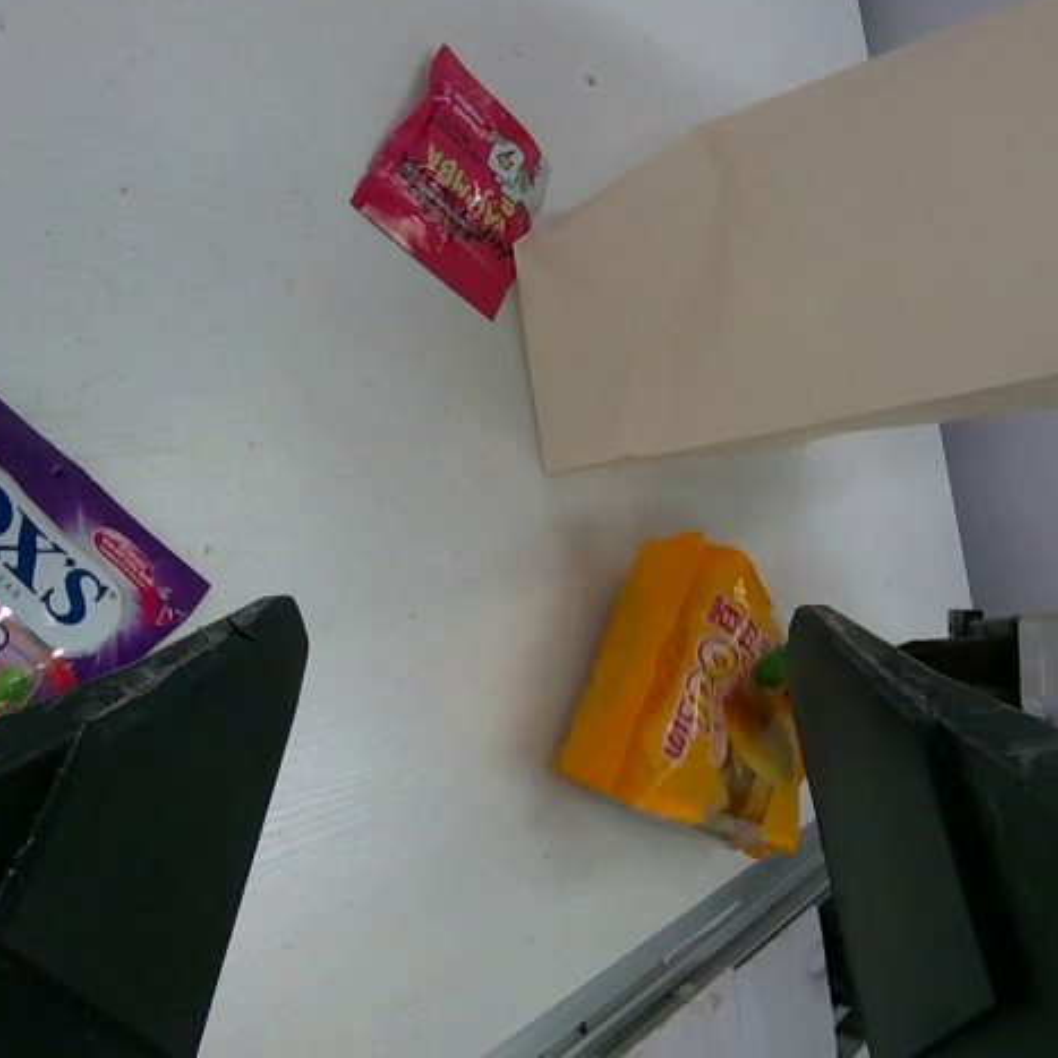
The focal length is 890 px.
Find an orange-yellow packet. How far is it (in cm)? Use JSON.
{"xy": [676, 735], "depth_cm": 40.7}
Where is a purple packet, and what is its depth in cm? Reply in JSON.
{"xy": [16, 587], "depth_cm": 26.7}
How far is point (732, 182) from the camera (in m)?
0.376
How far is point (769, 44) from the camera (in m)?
0.674
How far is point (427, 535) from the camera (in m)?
0.407
